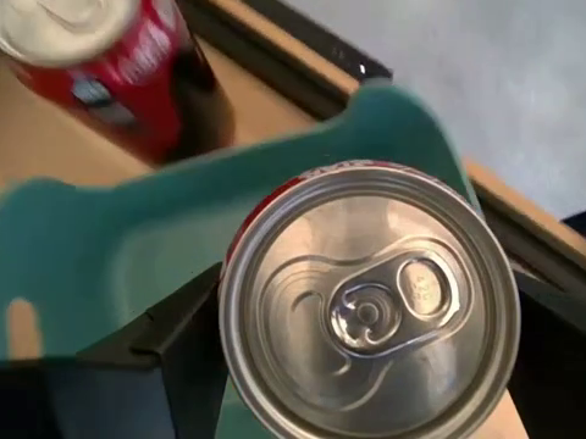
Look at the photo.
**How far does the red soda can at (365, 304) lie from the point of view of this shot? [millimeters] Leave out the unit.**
73

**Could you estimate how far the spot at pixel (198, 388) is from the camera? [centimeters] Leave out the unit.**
7.6

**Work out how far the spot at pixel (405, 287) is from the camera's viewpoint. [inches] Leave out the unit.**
2.9

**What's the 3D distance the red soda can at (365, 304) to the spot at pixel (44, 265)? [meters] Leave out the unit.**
0.183

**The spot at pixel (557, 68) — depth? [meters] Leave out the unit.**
1.106

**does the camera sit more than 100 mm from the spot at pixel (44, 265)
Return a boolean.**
true

